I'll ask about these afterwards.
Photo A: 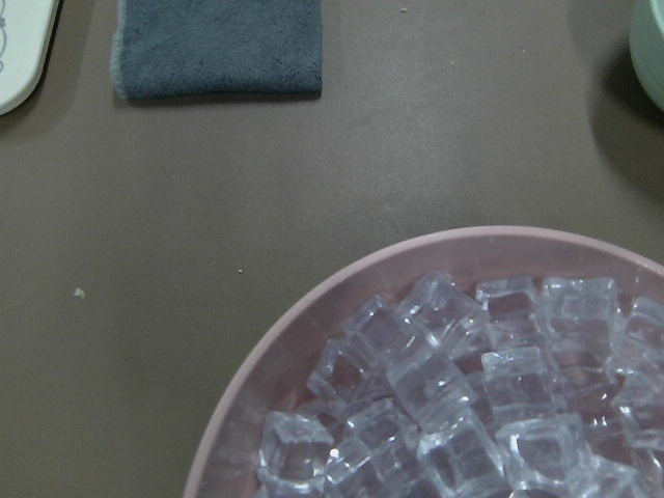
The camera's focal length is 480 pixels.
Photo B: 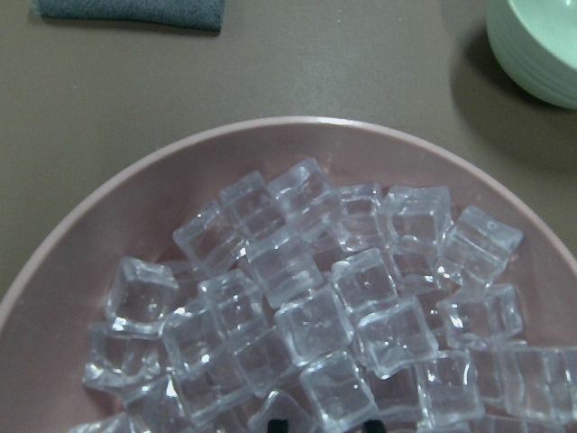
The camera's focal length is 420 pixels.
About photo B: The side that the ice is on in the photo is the left.
